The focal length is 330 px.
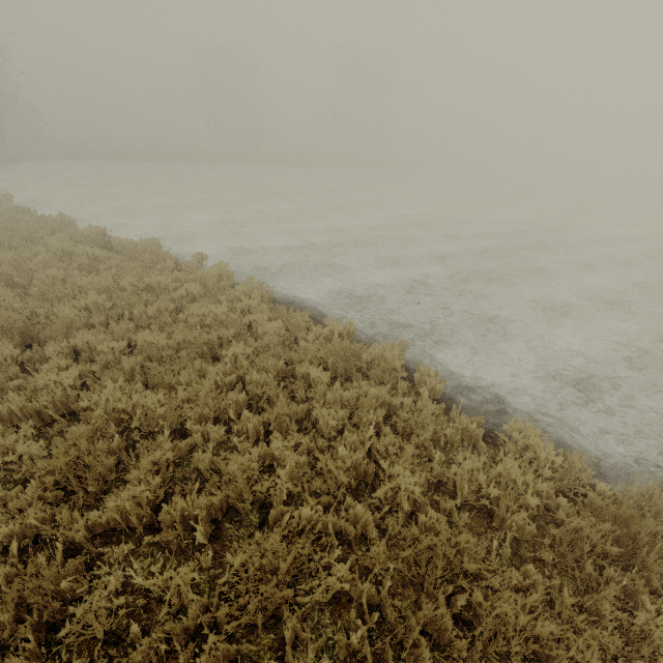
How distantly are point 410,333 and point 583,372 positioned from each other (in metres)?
3.35

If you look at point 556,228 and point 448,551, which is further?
point 556,228

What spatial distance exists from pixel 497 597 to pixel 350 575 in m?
1.26

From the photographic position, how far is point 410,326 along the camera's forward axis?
7.60 metres

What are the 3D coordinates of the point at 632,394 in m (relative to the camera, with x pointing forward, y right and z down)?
(5.91, 5.37, 1.12)

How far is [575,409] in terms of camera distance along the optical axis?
549cm

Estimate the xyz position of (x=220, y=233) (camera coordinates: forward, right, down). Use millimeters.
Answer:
(14258, -4790, -4211)

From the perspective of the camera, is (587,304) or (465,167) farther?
(465,167)

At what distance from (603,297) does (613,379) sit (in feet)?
15.5

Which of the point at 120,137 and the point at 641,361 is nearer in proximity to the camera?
the point at 641,361

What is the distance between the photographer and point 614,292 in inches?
397

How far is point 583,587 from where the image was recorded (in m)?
3.02

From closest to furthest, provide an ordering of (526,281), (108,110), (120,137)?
(526,281), (120,137), (108,110)

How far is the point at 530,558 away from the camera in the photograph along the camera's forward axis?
333 centimetres

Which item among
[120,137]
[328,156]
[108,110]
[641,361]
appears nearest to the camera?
[641,361]

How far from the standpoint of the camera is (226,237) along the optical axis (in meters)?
13.7

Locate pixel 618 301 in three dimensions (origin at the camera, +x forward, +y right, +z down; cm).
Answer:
(948, 822, -84)

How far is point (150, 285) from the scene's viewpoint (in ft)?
25.2

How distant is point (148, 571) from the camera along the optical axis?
122 inches
